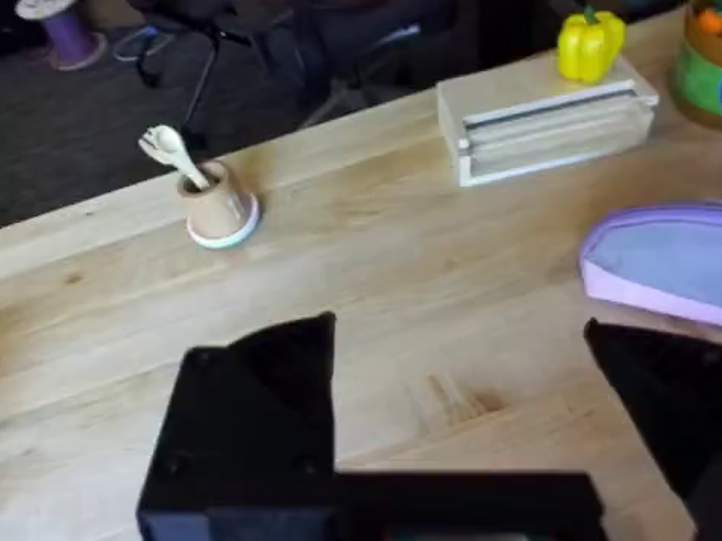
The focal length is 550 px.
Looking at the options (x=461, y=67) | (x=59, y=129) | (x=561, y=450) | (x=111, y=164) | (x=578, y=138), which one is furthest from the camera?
(x=59, y=129)

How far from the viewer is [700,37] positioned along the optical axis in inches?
20.78

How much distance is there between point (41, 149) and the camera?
218.2 centimetres

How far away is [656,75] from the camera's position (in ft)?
1.908

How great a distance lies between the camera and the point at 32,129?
7.426ft

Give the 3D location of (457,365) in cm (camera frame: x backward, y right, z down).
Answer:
(-45.3, 7.8, 7.8)

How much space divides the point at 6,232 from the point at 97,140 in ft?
5.598

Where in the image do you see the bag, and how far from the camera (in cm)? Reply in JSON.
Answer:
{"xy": [706, 270], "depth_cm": 42.3}

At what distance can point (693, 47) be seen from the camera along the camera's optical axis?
1.768ft

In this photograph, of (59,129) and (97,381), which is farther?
(59,129)

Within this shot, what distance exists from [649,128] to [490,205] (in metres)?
0.173

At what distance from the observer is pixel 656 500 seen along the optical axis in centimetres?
38.0

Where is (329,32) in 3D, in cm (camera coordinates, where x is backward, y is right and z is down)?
(-137.4, -7.8, -58.9)

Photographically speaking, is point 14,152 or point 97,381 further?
point 14,152

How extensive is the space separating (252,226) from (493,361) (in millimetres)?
276

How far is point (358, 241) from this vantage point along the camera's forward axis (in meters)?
0.535

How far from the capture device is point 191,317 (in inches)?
20.56

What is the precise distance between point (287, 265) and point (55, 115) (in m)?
2.234
